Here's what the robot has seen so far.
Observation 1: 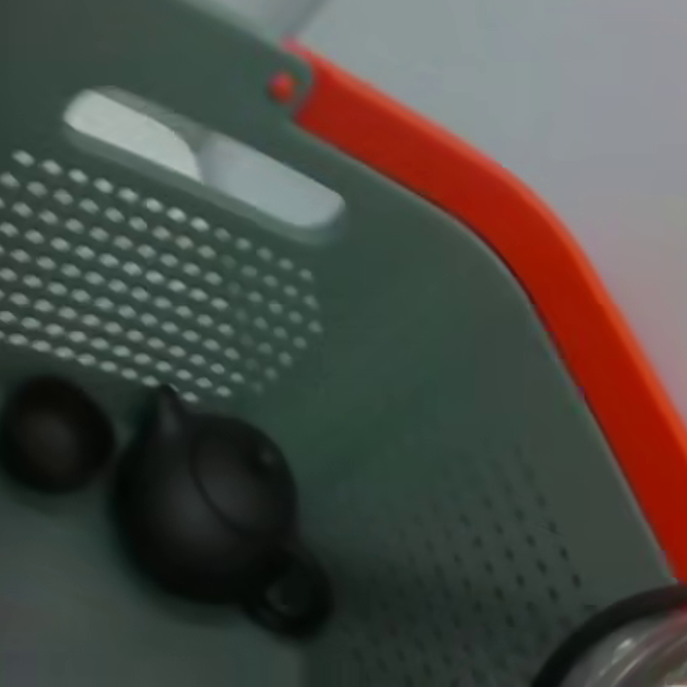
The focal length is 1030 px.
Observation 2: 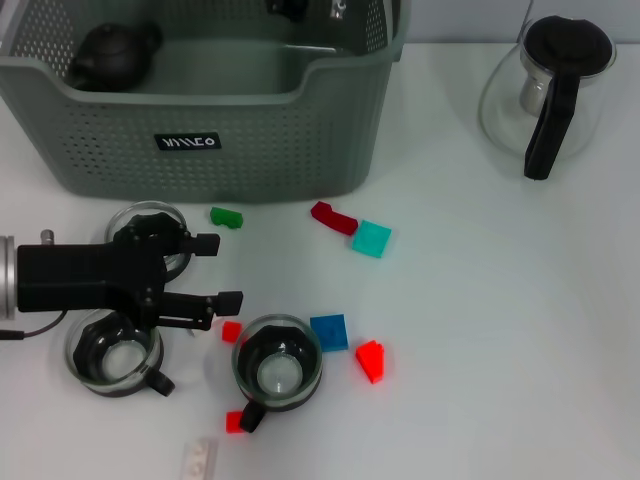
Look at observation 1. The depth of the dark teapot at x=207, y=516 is 39 cm.
